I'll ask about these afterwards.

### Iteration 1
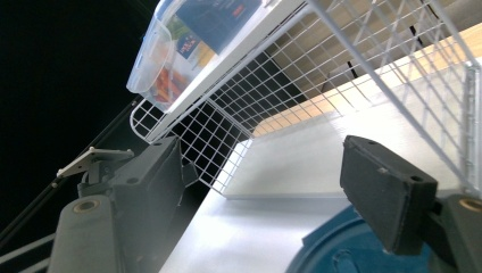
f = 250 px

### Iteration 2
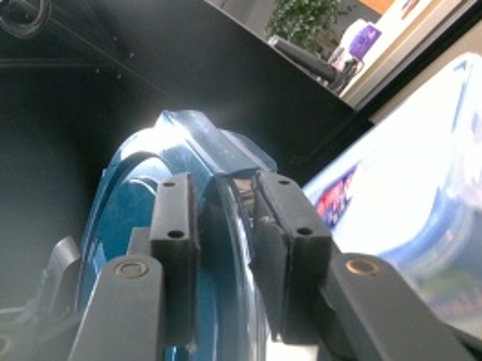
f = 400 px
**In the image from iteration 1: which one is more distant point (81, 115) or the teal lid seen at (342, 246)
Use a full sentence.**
Of the pair point (81, 115) and the teal lid seen at (342, 246), the one farther out is point (81, 115).

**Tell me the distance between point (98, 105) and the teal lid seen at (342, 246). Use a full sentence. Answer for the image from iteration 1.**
The distance of point (98, 105) from the teal lid seen at (342, 246) is about 56.7 inches.

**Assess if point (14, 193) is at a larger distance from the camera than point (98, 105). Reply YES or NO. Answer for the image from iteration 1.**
NO

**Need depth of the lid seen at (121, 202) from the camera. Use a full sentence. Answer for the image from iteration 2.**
The lid seen at (121, 202) is at a depth of 8.1 inches.

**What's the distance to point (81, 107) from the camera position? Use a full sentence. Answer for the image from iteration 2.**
Point (81, 107) appears at a camera distance of 58.2 inches.

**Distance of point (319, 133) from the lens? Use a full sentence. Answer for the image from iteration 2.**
Along the camera's viewing axis, point (319, 133) is 55.0 inches out.

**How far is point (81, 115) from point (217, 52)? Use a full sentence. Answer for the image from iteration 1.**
Point (217, 52) lies at a distance from point (81, 115) of about 51.3 inches.

